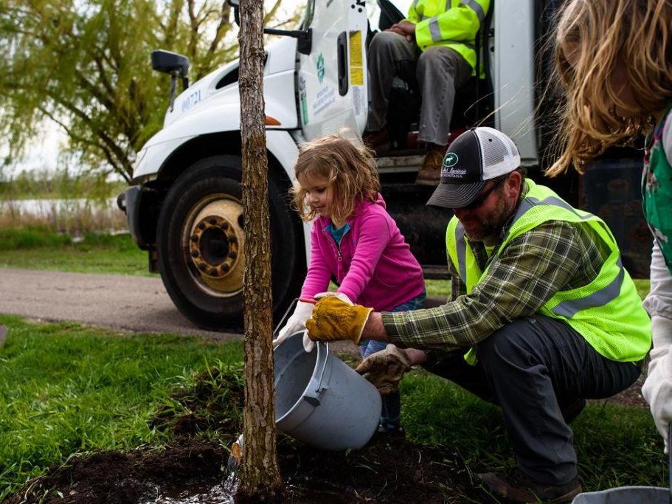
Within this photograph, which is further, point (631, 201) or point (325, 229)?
point (631, 201)

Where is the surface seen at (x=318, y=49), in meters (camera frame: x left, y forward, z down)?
(0.11, 4.23, -1.23)

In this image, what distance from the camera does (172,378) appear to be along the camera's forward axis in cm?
337

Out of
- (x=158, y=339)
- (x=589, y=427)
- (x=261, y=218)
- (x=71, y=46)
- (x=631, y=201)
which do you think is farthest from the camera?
(x=71, y=46)

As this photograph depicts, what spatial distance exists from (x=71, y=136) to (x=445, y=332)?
40.0 ft

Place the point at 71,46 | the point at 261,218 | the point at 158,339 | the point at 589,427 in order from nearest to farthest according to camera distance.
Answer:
the point at 261,218
the point at 589,427
the point at 158,339
the point at 71,46

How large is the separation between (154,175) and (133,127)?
8.58 metres

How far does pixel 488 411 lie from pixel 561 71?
1.63 metres

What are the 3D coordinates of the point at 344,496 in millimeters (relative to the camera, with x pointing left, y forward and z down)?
(-29, 2258, 794)

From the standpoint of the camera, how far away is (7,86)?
12.5m

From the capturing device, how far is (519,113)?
3830mm

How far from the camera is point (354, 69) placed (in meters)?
3.88

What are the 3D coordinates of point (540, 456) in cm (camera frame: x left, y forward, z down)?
(-63, 214, 63)

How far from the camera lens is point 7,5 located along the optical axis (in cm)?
1250

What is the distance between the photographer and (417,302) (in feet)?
9.45

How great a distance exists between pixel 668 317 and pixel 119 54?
41.0 ft

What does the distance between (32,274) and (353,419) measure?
25.1ft

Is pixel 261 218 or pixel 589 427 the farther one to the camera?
pixel 589 427

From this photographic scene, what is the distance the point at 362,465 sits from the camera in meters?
2.33

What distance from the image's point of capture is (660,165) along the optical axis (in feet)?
4.90

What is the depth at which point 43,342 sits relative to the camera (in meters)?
4.29

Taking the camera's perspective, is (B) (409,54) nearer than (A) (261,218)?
No

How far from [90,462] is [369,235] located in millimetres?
1274
